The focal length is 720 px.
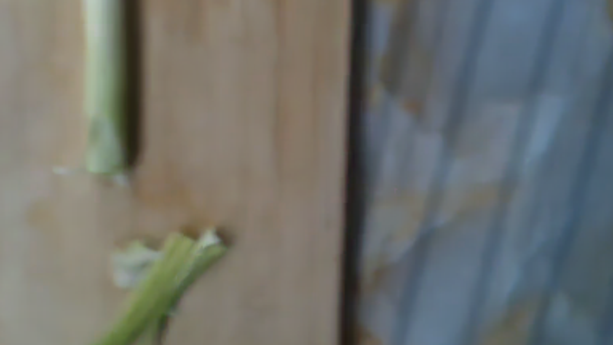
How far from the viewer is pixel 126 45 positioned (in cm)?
37.6

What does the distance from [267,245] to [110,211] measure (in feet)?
0.290

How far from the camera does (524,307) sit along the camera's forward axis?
1.425 feet

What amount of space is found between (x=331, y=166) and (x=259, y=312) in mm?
92

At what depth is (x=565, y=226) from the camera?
1.406ft

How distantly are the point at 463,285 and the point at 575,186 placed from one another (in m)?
0.084

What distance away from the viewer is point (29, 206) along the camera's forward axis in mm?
385

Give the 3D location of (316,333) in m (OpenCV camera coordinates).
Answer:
(0.006, 0.091, 0.411)

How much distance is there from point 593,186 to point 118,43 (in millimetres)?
276

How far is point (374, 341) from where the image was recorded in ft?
1.413

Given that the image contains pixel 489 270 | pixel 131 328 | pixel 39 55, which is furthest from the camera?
pixel 489 270

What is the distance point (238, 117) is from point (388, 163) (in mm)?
91

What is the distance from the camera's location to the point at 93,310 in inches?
15.64

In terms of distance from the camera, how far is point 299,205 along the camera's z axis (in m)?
0.398

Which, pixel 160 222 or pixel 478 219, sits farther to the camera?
pixel 478 219

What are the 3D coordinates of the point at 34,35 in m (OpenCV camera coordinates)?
(-0.143, -0.072, 0.371)

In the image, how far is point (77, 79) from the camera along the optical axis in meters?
0.376

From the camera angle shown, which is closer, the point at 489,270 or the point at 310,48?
the point at 310,48

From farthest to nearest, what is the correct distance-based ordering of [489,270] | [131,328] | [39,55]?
[489,270], [131,328], [39,55]

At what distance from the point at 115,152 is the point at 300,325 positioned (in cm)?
14.2

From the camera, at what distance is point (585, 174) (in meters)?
0.424

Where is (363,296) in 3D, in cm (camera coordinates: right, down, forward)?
(3.3, 7.2, 42.6)

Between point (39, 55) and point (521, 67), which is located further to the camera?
point (521, 67)
